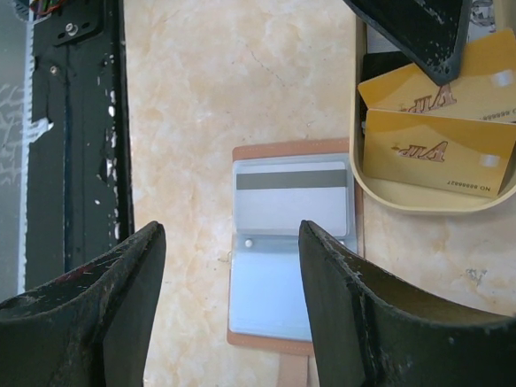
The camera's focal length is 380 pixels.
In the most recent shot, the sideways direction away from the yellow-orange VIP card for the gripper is left.
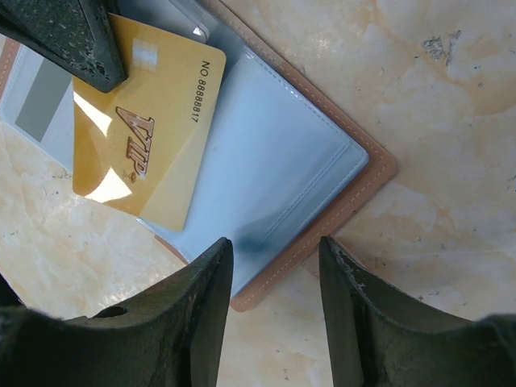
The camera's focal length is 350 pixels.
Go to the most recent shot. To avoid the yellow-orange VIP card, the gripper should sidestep right.
